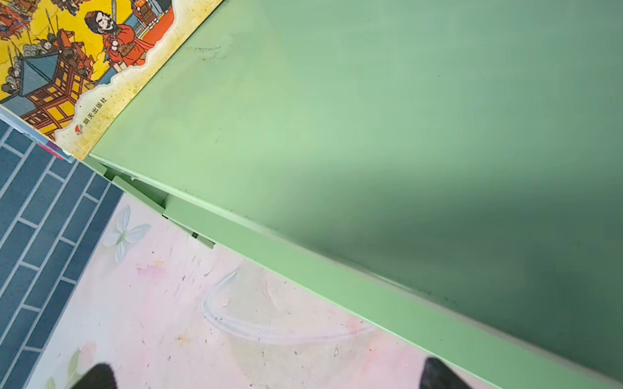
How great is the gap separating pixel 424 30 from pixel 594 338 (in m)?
0.130

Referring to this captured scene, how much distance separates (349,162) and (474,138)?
0.045 meters

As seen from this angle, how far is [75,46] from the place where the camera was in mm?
200

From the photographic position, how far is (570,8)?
0.484 ft

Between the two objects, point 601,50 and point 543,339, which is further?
point 601,50

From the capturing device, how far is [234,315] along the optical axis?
1.460ft

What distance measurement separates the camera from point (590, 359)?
0.309ft

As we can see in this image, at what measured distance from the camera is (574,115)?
12.5 centimetres

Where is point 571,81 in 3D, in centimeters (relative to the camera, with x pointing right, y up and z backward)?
(8.8, 3.7, -13.1)

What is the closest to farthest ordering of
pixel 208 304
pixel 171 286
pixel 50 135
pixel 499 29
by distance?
pixel 499 29
pixel 50 135
pixel 208 304
pixel 171 286

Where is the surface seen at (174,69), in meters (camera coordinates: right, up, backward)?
(-0.104, 0.088, -0.239)

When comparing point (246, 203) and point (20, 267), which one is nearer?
point (246, 203)

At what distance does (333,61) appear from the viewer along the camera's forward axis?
180 mm

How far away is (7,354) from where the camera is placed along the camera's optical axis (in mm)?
525

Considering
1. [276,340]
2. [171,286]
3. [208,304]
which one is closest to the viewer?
[276,340]

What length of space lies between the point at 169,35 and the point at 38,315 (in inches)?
24.10

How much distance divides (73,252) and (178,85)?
0.574 meters

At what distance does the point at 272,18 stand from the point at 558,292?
203mm

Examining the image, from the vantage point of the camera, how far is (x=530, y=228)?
0.112 metres

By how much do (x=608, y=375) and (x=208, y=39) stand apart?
0.257 meters

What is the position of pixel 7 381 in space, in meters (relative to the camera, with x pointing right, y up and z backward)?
(-0.541, -0.312, -0.528)

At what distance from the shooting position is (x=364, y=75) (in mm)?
167

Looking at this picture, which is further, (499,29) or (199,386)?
(199,386)
